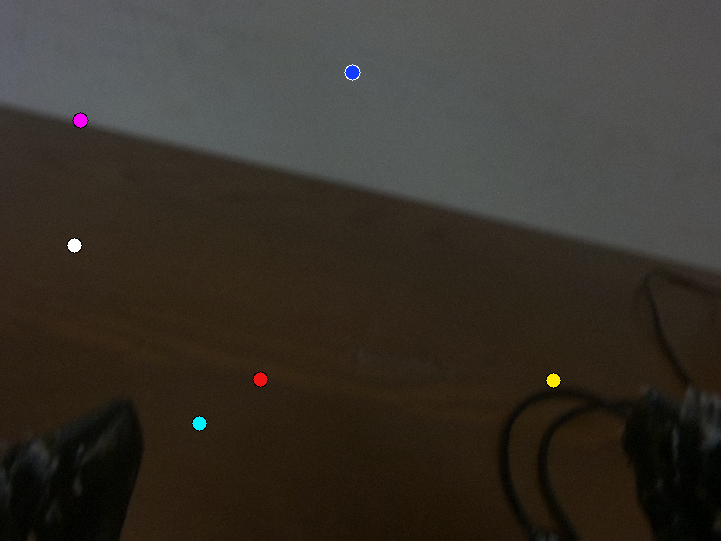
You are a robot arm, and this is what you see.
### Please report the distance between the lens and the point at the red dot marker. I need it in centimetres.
Roughly 31.8 cm.

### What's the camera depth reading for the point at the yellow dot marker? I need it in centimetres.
Roughly 37.9 cm.

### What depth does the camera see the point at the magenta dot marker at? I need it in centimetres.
Roughly 59.0 cm.

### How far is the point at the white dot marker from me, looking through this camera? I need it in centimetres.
Roughly 39.2 cm.

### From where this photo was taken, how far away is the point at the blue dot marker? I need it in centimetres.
Roughly 54.3 cm.

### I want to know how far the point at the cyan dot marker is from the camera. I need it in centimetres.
Roughly 28.2 cm.

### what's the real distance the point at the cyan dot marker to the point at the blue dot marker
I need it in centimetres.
Roughly 41.2 cm.

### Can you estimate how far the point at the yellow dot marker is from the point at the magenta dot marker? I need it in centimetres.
Roughly 59.5 cm.

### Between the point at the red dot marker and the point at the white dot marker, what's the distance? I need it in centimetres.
Roughly 20.1 cm.

